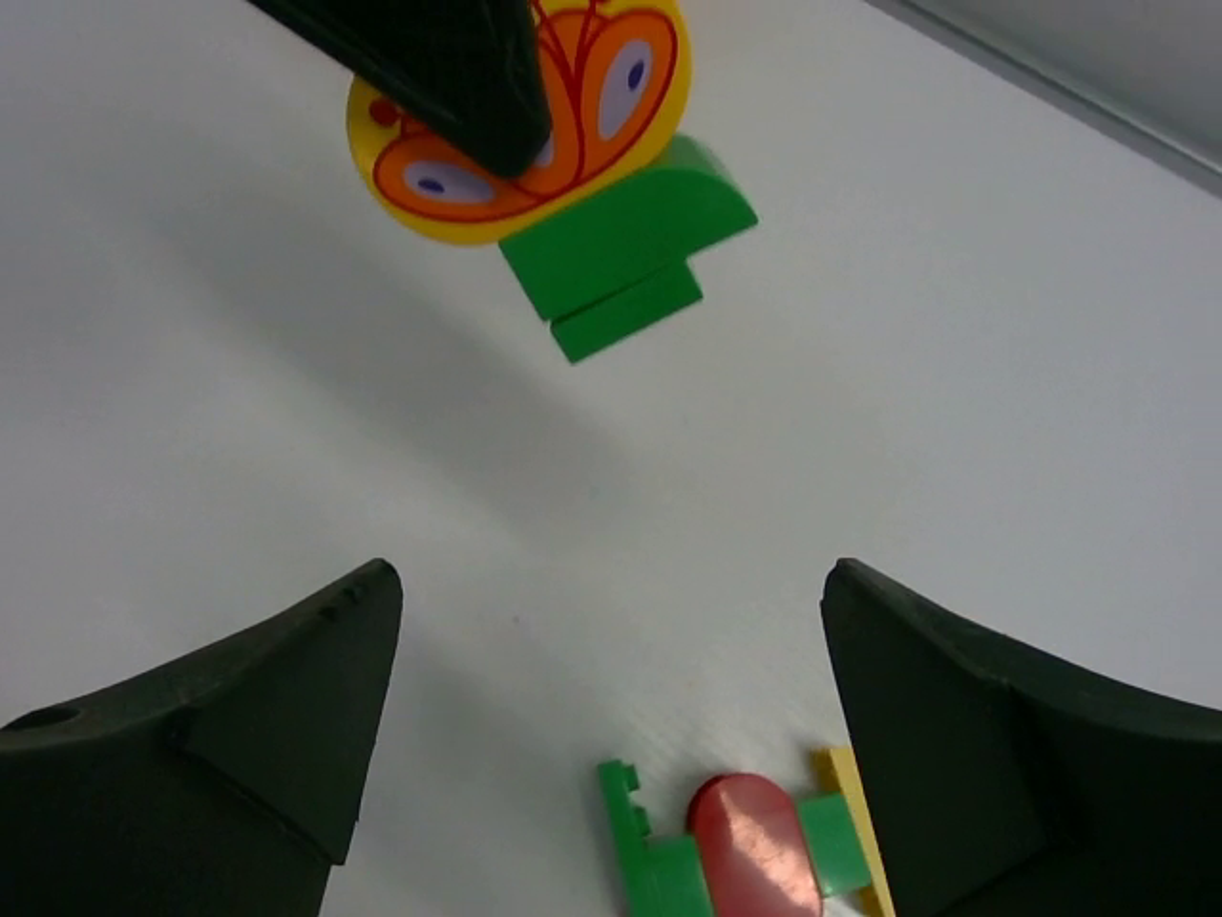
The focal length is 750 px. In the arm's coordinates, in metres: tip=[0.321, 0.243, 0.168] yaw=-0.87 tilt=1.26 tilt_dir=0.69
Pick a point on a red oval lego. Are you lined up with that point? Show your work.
Red oval lego: pixel (745, 826)
Where the gripper would land if lowered vertically: (611, 695)
Offset right in the picture: about 0.048 m
Offset up in the picture: about -0.048 m
Picture right, in the arm's axes = (cos(yaw), sin(yaw)) = (cos(-0.87), sin(-0.87)) = (0.645, -0.764)
Picture up, in the arm's axes = (-sin(yaw), cos(yaw)) = (0.764, 0.645)
Move = offset right * picture right + offset up * picture up = 0.048 * (0.645, -0.764) + (-0.048) * (0.764, 0.645) = (-0.006, -0.068) m
Goal = tip + move = (0.321, 0.243) + (-0.006, -0.068) = (0.315, 0.175) m
Distance to move = sqrt((-0.006)^2 + (-0.068)^2) = 0.068 m
Lined up (within 0.02 m)? 0.068 >= 0.02, so no
